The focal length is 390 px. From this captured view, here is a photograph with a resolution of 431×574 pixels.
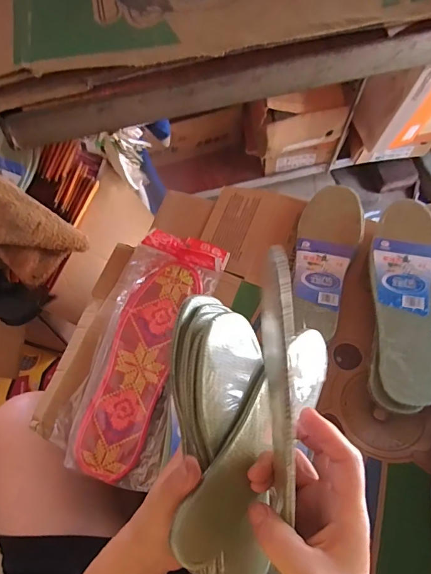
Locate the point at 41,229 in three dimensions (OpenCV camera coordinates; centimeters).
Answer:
(-28.1, -8.6, 63.9)

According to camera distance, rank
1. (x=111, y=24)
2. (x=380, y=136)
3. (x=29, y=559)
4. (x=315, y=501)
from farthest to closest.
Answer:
(x=380, y=136) > (x=29, y=559) > (x=111, y=24) > (x=315, y=501)

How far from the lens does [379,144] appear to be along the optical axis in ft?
3.142

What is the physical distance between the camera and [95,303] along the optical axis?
472 millimetres

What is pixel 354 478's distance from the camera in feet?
0.788

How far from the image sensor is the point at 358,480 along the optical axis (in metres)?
0.240

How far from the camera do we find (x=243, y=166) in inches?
44.56

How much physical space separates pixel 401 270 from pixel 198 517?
1.195 feet

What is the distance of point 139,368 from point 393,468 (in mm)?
428

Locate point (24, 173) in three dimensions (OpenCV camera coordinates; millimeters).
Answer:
(-313, -177, 663)

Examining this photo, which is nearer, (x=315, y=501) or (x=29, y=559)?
(x=315, y=501)

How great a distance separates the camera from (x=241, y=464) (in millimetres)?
283

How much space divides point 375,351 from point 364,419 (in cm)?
7.7

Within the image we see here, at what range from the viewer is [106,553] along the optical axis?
0.933 ft

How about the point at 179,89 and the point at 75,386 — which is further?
the point at 75,386

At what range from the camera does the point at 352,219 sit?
1.795ft

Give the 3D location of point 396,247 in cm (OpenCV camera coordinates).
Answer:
(20.9, -3.9, 49.4)

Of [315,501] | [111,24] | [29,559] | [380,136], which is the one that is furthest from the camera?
[380,136]

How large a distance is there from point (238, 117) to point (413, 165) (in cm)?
53.8

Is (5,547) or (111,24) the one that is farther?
(5,547)

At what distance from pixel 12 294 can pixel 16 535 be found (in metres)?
0.368

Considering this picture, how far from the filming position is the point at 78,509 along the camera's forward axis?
0.420 metres

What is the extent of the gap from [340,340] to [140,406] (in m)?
0.253
